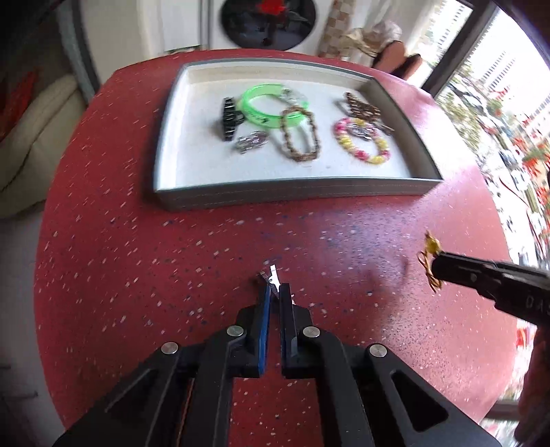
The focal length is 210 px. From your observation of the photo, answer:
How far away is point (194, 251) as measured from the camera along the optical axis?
0.153 m

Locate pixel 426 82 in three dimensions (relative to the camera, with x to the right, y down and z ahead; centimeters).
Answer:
(75.8, -77.6, 66.4)

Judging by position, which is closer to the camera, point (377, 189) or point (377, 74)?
point (377, 189)

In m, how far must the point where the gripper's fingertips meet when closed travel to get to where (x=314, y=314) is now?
0.043

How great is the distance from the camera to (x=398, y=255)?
0.592 feet

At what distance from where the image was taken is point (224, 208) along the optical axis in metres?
0.168

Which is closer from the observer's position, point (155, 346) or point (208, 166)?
point (155, 346)

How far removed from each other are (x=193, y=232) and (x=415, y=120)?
398mm

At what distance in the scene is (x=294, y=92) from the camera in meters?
0.207

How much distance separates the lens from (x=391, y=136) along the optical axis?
0.236 metres

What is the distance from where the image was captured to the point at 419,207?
0.208 metres

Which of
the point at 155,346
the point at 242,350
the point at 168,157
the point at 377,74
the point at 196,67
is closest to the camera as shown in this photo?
the point at 242,350

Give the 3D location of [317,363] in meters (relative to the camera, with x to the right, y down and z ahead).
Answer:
(0.014, 0.046, 0.066)

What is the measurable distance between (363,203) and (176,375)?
197 mm

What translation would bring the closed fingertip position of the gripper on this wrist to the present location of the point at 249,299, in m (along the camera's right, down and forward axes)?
(-0.020, 0.012, 0.017)

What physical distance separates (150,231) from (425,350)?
0.920ft

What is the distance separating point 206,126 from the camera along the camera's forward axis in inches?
7.54

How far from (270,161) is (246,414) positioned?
0.215 m

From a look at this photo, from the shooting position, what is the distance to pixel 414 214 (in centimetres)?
20.2

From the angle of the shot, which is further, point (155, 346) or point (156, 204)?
point (156, 204)

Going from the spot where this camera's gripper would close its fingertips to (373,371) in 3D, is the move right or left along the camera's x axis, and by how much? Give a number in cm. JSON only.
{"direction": "right", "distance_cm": 3.3}

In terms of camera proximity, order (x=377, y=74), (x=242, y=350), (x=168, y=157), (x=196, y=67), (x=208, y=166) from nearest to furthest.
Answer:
(x=242, y=350) < (x=168, y=157) < (x=208, y=166) < (x=196, y=67) < (x=377, y=74)

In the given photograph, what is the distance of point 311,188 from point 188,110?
0.169 meters

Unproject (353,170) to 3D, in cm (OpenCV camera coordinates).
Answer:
(7.8, -6.6, 19.9)

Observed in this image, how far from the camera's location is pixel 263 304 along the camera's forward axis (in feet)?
0.330

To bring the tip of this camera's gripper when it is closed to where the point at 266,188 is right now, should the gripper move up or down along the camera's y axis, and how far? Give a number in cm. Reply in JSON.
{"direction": "up", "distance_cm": 6.8}

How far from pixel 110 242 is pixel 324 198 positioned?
0.196m
